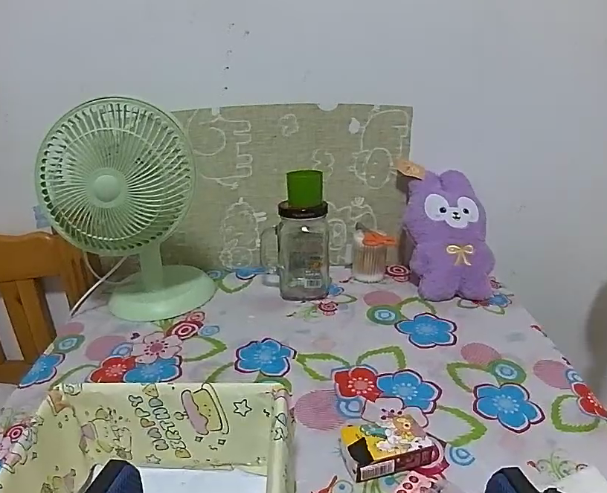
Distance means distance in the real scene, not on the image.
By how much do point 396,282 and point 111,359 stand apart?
0.457 meters

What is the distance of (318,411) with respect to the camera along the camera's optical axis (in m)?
0.443

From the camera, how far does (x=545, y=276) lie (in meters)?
0.833

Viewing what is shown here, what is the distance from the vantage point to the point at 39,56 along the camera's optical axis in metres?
0.674

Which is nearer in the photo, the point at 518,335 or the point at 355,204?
the point at 518,335

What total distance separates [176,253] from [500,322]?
558mm

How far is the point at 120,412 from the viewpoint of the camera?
0.333 m

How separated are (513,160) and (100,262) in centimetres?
78.2

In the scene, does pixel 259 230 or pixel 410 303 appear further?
pixel 259 230

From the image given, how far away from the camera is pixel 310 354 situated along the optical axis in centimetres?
54.3

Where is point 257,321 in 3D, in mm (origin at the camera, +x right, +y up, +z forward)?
(-63, -103, 625)

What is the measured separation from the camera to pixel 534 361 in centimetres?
51.4

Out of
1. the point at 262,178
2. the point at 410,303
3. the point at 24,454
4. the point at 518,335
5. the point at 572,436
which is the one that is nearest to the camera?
the point at 24,454

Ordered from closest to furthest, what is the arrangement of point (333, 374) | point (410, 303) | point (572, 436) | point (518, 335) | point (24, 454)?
1. point (24, 454)
2. point (572, 436)
3. point (333, 374)
4. point (518, 335)
5. point (410, 303)

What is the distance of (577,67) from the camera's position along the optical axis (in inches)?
27.47

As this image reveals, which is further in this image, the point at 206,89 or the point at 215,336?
the point at 206,89

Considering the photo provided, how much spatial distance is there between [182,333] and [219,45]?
461 mm

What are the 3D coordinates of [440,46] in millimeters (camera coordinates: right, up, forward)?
(224, 347, 698)

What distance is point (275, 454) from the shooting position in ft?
0.864

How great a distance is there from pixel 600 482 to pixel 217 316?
0.527 metres

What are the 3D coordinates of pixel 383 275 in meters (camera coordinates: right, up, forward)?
(0.135, -0.047, 0.765)

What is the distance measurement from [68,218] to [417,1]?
0.625 metres

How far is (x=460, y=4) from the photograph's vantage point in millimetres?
670
